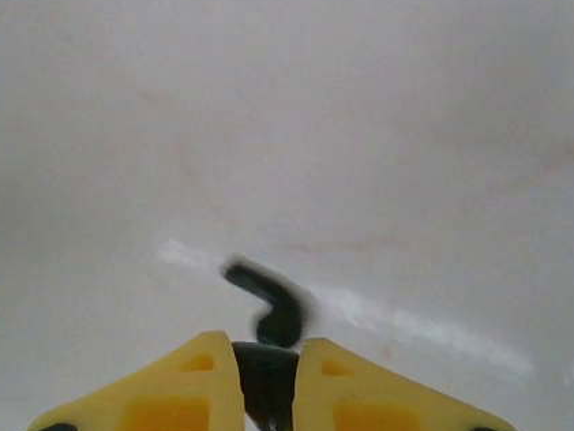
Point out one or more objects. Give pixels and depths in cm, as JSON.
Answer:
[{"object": "earbud", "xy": [274, 314], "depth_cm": 16.9}]

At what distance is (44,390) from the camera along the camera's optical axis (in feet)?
0.725

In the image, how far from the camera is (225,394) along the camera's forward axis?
0.239ft

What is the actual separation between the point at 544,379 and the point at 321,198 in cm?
7.8

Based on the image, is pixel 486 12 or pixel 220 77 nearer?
pixel 486 12

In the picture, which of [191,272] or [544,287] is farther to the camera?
[191,272]

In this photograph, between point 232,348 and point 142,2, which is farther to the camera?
point 142,2

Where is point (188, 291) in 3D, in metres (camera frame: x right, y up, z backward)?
(-0.033, -0.025, -0.182)

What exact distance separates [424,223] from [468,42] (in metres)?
0.048

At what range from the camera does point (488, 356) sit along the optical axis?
154mm

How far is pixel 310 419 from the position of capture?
2.65 inches

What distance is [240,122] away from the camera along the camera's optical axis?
0.516ft

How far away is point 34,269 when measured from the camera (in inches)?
8.00

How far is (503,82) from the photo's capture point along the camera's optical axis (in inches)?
5.18

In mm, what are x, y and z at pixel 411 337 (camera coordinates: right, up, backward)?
(36, -35, -160)

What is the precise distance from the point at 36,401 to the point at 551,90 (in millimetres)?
222

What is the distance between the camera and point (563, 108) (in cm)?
12.9

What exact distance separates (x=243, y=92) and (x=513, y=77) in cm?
7.2
